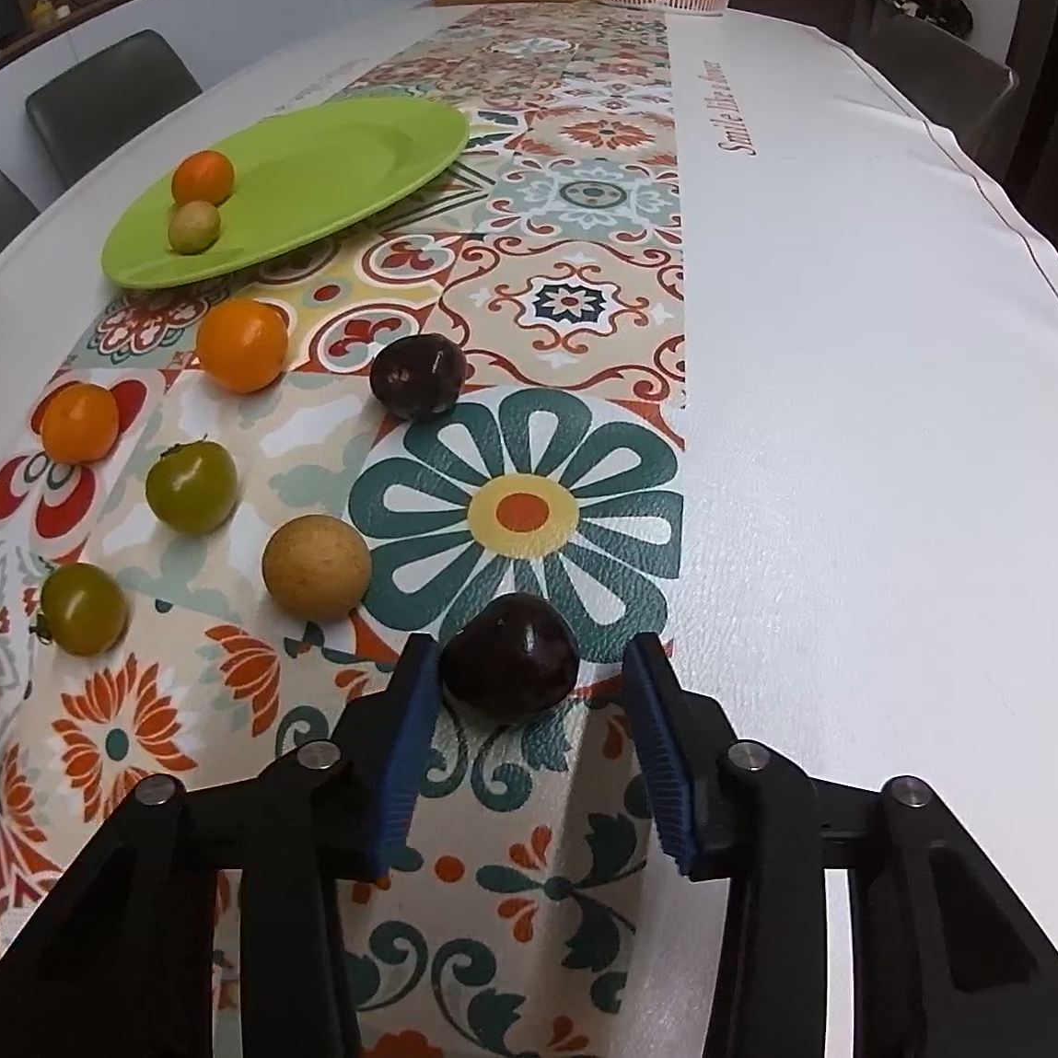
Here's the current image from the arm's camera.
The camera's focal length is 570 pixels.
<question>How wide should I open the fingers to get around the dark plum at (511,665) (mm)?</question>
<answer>About 27 millimetres.</answer>
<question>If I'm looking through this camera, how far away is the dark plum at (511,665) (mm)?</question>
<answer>About 110 millimetres.</answer>
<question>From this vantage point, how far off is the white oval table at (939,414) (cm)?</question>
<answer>About 17.0 centimetres.</answer>
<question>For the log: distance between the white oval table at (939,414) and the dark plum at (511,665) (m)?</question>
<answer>About 0.178 metres.</answer>
